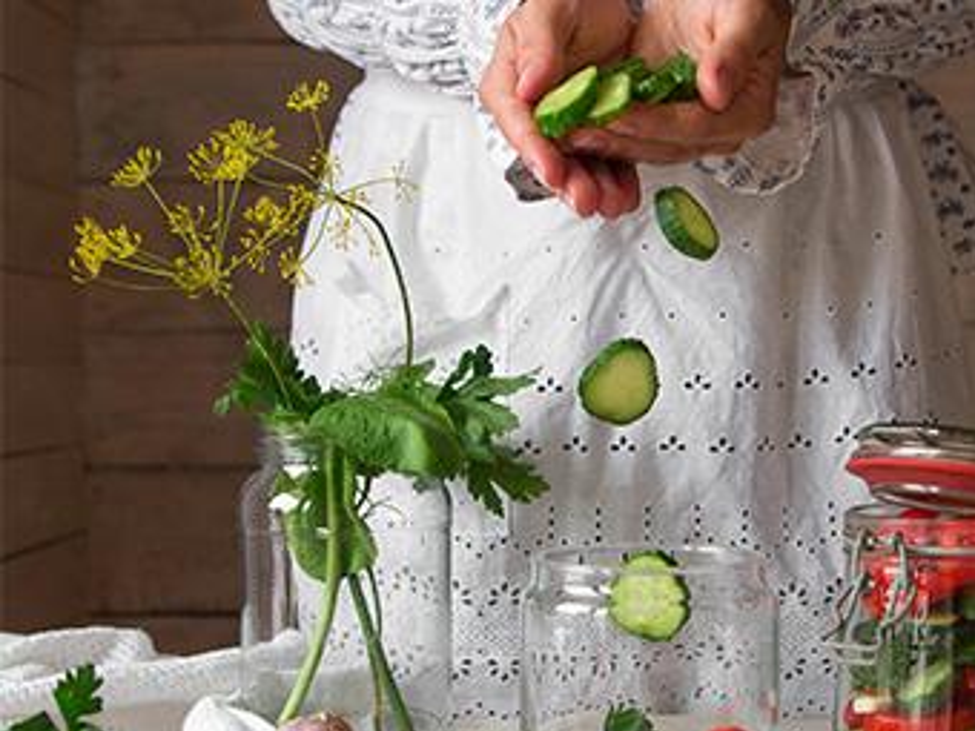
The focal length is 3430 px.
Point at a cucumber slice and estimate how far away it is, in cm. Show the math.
Location: (649, 597)
Edge pixels: (640, 554), (660, 640)
Size in the image = sqrt((660 - 640)**2 + (640 - 554)**2) = 88 px
True size ~ 3.8 cm
Depth = focal length * true size / size in the image = 3430 * 3.8 / 88 = 148.1 cm
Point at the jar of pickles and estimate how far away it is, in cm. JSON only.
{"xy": [947, 609], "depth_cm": 148.6}
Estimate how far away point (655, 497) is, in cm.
178.1
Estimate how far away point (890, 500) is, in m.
1.518
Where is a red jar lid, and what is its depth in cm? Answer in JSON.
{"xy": [962, 468], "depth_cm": 148.9}
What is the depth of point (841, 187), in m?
1.807
